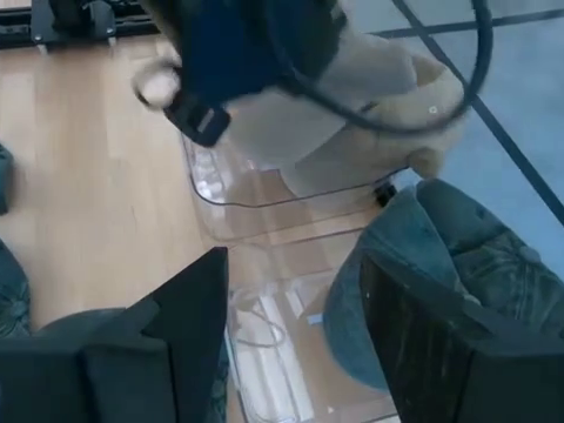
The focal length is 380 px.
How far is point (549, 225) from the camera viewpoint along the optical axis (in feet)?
5.393

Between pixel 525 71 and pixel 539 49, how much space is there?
9.84 inches

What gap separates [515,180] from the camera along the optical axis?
1.745m

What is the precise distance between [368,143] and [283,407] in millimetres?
280

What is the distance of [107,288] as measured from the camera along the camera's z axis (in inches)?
16.47

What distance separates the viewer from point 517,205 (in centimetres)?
167.5

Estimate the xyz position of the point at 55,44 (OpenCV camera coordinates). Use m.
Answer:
(-0.358, -0.265, 0.578)

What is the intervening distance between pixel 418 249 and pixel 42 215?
1.404 feet

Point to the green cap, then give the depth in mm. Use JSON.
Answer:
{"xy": [456, 276], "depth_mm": 325}

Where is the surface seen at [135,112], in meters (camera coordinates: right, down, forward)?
(-0.217, -0.147, 0.551)

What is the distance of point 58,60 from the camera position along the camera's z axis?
58.3 centimetres

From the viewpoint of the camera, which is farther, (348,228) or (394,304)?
(348,228)

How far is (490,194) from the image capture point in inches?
66.15

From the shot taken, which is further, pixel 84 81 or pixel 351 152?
pixel 84 81

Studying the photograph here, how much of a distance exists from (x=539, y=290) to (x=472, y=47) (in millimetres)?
2333

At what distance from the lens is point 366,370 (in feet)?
1.294

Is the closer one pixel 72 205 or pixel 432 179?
pixel 432 179

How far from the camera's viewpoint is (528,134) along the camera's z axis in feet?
6.265
